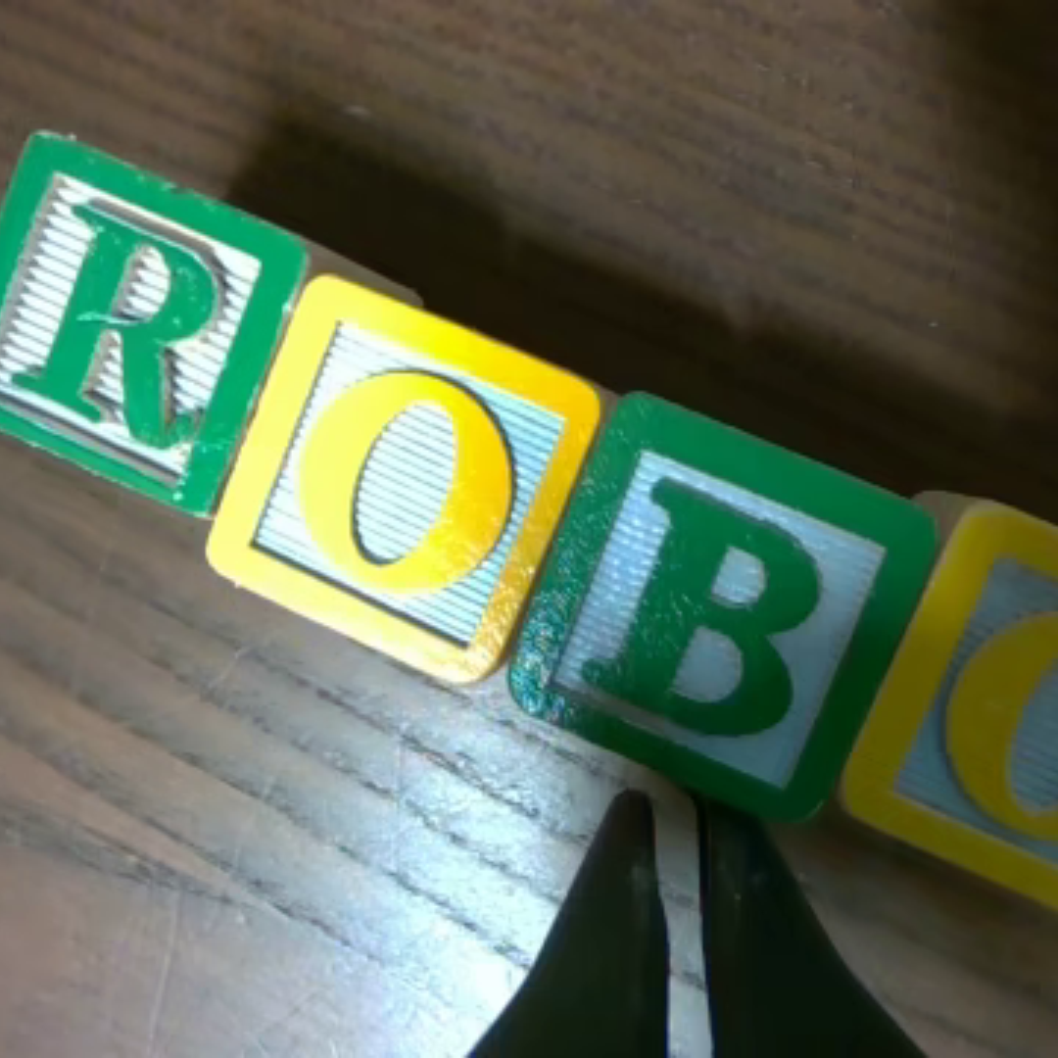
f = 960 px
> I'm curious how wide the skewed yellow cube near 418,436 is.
1.2 inches
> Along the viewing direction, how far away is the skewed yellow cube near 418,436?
3.3 inches
